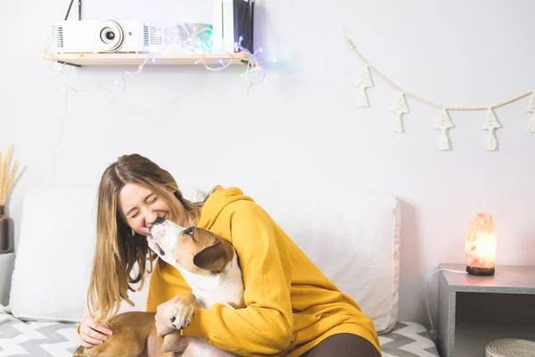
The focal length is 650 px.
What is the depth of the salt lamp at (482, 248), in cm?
231.6
